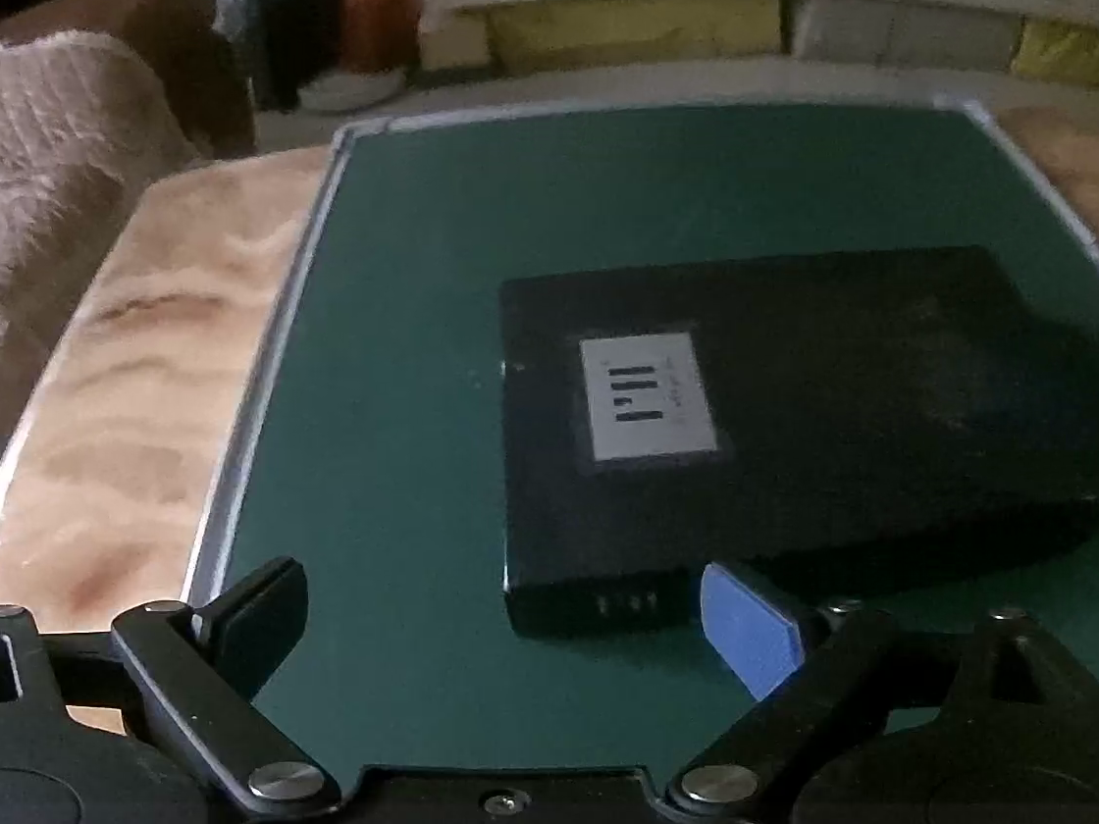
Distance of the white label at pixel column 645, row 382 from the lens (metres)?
Approx. 0.291m.

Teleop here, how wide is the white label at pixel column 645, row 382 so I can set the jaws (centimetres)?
Approx. 4.6cm.

